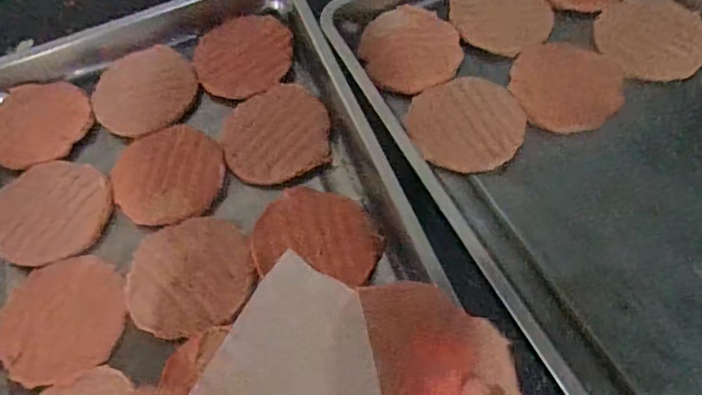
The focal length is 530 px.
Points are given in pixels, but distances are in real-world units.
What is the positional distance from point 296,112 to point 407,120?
0.372ft

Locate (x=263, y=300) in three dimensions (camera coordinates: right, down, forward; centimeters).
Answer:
(-4.3, 5.0, 25.8)

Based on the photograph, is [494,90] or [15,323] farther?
[494,90]

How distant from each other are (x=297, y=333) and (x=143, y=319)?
25.4 cm

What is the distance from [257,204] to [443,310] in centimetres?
26.3

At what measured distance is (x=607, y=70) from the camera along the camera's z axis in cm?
55.3

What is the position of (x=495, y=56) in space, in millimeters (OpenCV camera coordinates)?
(156, -151, 579)

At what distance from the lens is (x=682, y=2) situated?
1.925ft

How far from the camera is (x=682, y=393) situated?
0.399 m

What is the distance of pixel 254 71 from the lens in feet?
1.883

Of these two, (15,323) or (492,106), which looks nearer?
(15,323)

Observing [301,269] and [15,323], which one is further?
[15,323]

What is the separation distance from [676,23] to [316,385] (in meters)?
0.555

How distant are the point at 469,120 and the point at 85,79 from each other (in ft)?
1.348

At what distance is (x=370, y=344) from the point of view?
0.266 m

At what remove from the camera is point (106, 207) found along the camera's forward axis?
1.696 ft

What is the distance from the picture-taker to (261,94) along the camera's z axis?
1.842 ft

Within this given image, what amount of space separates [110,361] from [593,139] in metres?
0.486

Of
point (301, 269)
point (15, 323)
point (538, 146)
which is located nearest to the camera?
point (301, 269)

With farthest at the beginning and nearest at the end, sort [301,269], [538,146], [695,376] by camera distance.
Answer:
[538,146]
[695,376]
[301,269]

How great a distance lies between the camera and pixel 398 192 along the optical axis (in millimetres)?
459

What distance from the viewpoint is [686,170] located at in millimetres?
507

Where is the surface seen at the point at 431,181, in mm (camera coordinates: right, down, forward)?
(70, -14, 465)
